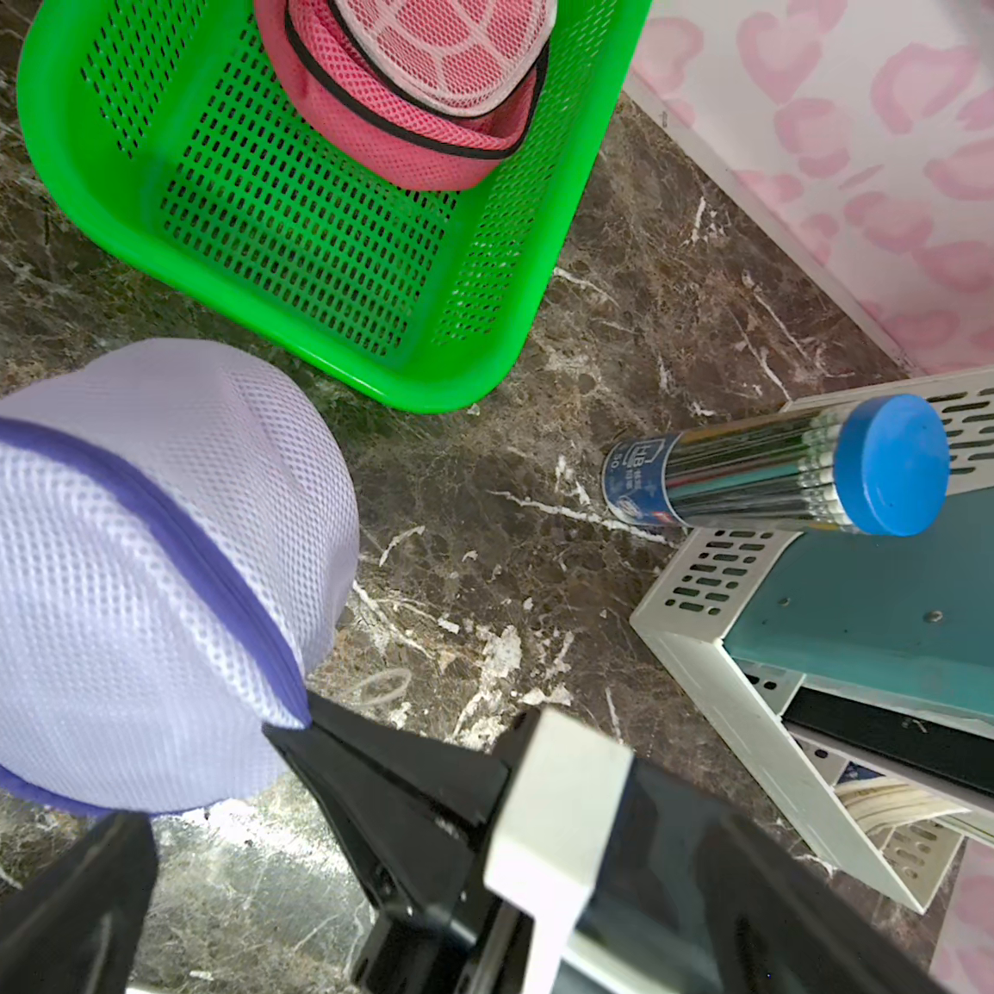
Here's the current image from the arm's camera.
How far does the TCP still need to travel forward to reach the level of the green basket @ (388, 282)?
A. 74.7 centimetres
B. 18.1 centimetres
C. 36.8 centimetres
C.

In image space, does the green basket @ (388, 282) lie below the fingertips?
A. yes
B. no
B.

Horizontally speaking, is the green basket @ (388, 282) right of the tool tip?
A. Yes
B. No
B.

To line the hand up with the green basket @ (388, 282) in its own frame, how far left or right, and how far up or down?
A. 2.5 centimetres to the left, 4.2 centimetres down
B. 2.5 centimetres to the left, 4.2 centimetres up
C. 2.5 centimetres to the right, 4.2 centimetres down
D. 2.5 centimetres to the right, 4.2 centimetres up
B.

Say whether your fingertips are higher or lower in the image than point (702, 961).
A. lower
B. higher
B.

